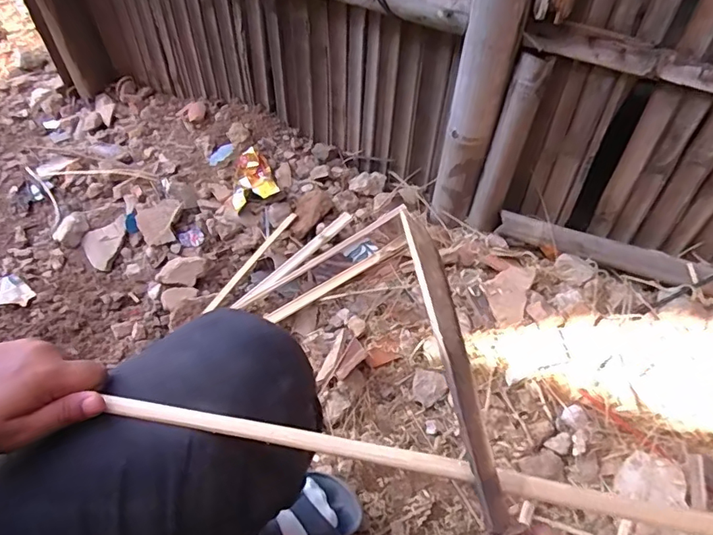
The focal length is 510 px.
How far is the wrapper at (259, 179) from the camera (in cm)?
102.5
